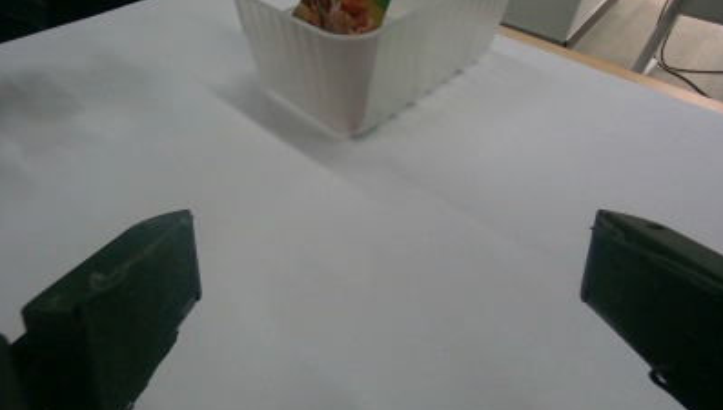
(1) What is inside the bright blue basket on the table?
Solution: The basket is white rather than blue, and it holds something with orange-brown and green colouring.
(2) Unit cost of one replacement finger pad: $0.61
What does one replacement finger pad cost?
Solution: One replacement finger pad costs $0.61.
(3) How far does the point at (534, 90) sit from the point at (348, 0), in mm? Digits only.
Solution: 195
(4) Is the bin at (370, 59) in front of the point at (268, 93), as seen from the camera?
Solution: Yes.
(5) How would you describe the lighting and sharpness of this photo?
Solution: The photo is somewhat dim and soft, with faint shadows across the tabletop.
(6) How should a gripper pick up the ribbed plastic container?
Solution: Grip it gently by one of its thin side walls and keep it level so the contents don't spill.
